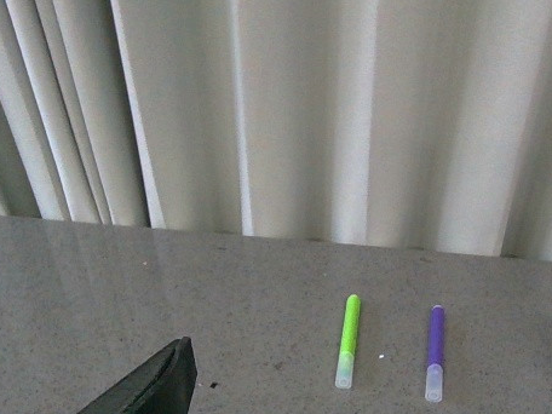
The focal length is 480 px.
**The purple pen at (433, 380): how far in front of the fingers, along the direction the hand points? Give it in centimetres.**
25.9 cm

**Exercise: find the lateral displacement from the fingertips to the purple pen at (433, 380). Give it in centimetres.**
8.0 cm right

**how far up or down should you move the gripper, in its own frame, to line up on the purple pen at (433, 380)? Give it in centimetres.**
25.9 cm down

